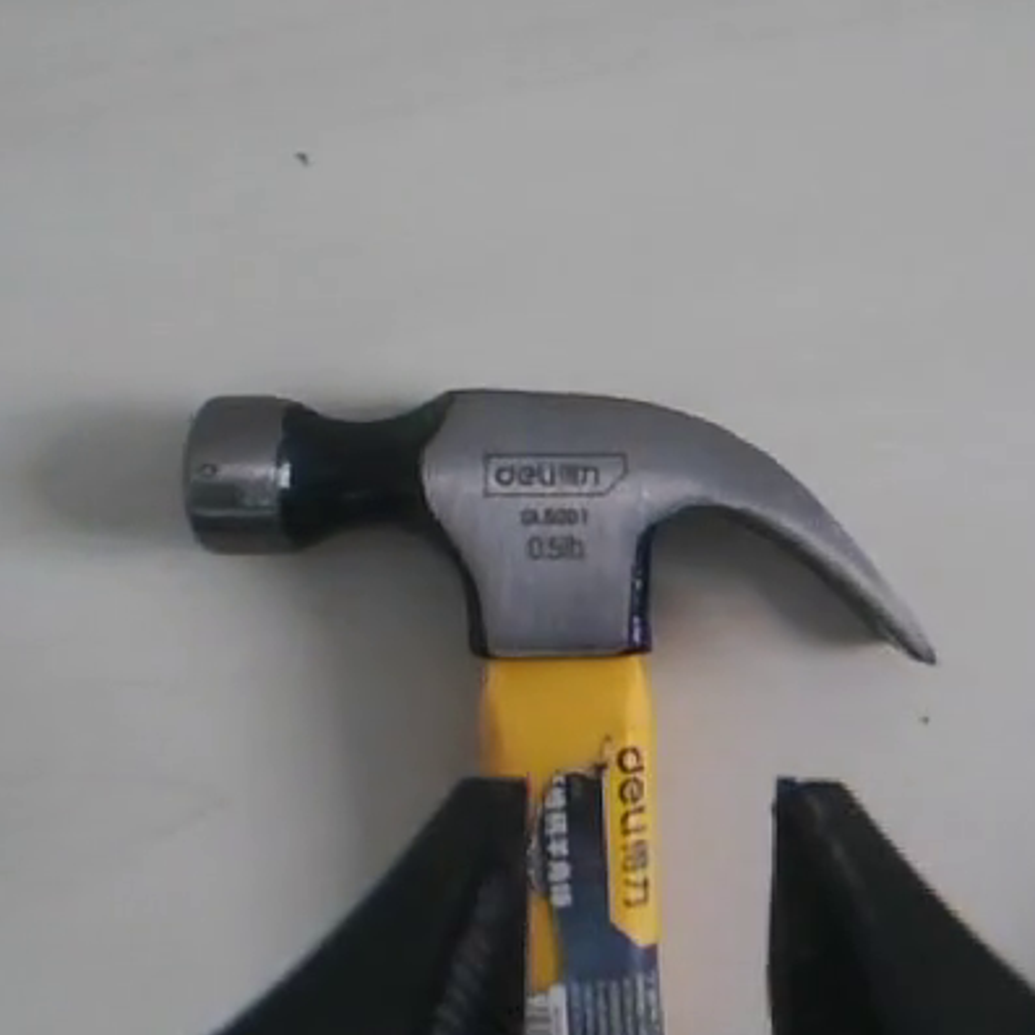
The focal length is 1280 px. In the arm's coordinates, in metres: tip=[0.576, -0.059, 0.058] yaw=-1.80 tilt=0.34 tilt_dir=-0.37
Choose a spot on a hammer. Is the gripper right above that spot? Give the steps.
Hammer: pixel (543, 491)
Spot straight below the gripper: (635, 743)
Error right in the picture ≈ -0.013 m
Error up in the picture ≈ 0.036 m
Picture right, in the arm's axes = (cos(yaw), sin(yaw)) = (cos(-1.80), sin(-1.80)) = (-0.227, -0.974)
Picture up, in the arm's axes = (-sin(yaw), cos(yaw)) = (0.974, -0.227)
Move = error right × picture right + error up × picture up = -0.013 × (-0.227, -0.974) + 0.036 × (0.974, -0.227) = (0.038, 0.004) m
Target = tip + move = (0.576, -0.059) + (0.038, 0.004) = (0.614, -0.055) m
Length of the move = √(0.038² + 0.004²) = 0.038 m
Lined up (within 0.02 m)? 0.038 ≥ 0.02, so no
